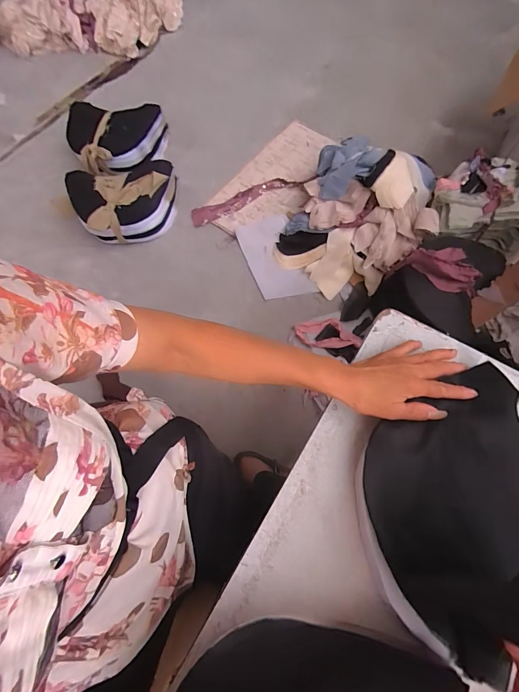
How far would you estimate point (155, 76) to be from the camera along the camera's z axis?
1392 mm

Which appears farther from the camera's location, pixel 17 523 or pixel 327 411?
pixel 327 411

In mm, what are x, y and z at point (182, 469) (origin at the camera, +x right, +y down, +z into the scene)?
(-103, 165, 459)

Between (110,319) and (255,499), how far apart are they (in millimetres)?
319

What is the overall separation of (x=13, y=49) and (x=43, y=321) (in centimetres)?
174.3

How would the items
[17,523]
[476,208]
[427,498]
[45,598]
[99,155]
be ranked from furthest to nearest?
[99,155] > [476,208] > [427,498] > [45,598] > [17,523]

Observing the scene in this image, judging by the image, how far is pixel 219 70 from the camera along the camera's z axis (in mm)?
1353

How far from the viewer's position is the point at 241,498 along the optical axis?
1.548ft

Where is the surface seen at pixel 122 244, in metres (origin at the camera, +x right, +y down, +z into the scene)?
(-0.406, -0.301, 1.019)

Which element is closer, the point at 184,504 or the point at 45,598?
the point at 45,598

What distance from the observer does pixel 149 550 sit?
1.253 ft

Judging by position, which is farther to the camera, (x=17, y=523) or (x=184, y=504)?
(x=184, y=504)

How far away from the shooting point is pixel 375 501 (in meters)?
0.362

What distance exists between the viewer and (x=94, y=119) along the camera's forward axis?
1061 millimetres

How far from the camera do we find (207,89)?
55.84 inches

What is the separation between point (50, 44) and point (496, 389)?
5.958ft

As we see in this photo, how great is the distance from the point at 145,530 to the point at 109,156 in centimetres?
103.2

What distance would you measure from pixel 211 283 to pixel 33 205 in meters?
0.606

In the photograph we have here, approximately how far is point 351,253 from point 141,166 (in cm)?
63.6

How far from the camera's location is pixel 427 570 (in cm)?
32.5

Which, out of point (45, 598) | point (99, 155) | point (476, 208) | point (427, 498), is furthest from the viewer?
point (99, 155)

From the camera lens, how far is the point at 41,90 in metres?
1.360

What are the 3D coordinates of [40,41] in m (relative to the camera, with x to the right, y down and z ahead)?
(-0.814, -1.133, 1.276)
